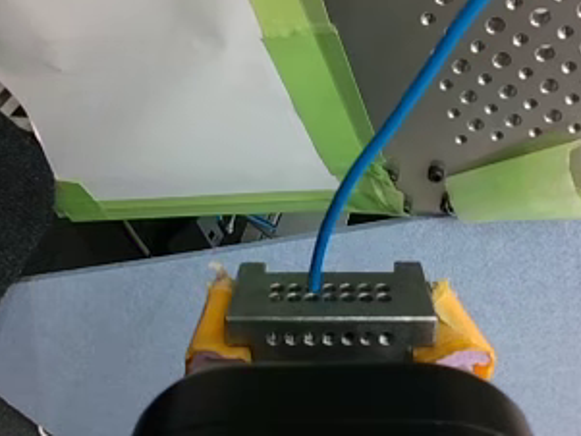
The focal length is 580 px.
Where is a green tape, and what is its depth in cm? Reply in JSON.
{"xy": [531, 188], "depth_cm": 33.8}
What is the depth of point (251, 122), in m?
0.376
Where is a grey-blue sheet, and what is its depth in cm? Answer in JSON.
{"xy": [76, 354], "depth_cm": 57.7}
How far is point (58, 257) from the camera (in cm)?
75.3
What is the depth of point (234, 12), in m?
0.311
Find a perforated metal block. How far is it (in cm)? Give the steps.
Position in the image: (359, 323)
Edge pixels: (228, 314), (433, 311)
Size in the image = √((433 − 228)² + (314 − 311)²) = 205 px
Physical size ≈ 4.0 cm
Distance = focal length × physical size ÷ size in the image = 580 × 4.0 ÷ 205 = 11.3 cm
